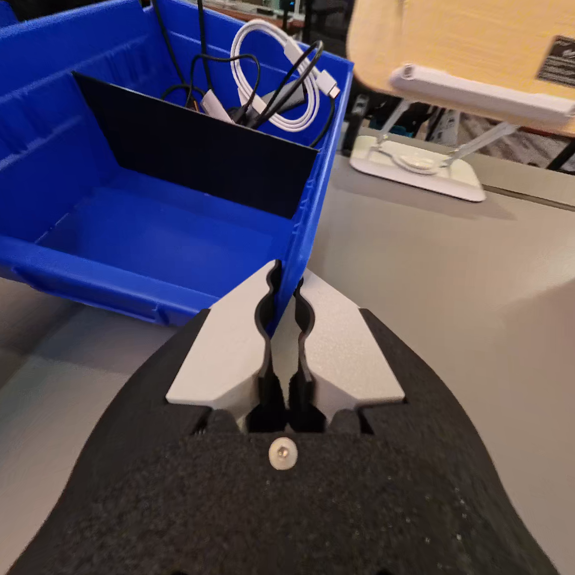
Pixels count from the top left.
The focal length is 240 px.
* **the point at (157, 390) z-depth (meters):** 0.066
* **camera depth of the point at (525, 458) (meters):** 0.165
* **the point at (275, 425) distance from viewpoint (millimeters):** 158
